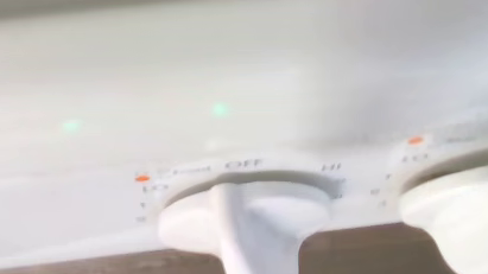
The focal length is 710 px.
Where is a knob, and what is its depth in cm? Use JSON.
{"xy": [254, 224], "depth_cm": 18.7}
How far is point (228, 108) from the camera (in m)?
0.157
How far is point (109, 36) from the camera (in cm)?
15.1
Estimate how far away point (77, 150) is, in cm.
16.2
